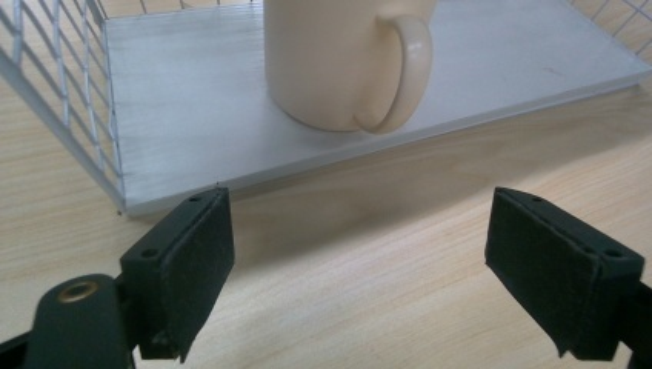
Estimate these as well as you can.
Figure out whether pixel (x=408, y=331) or pixel (x=209, y=266) is nearer the camera.
pixel (x=209, y=266)
Camera distance of pixel (x=459, y=288) (cm)?
16.9
Give the depth of pixel (x=168, y=266) relative to the camera. Answer in cm.
6.5
How much farther away does pixel (x=296, y=20) sit than pixel (x=551, y=280) (cm)?
6.7
